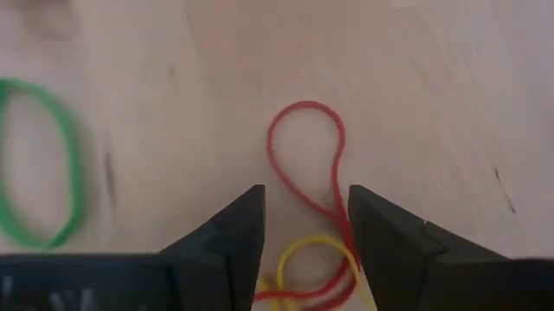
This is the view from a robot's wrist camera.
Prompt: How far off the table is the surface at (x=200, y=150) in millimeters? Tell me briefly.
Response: Its height is 0 mm.

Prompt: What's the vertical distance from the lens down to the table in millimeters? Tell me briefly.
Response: It's 120 mm up.

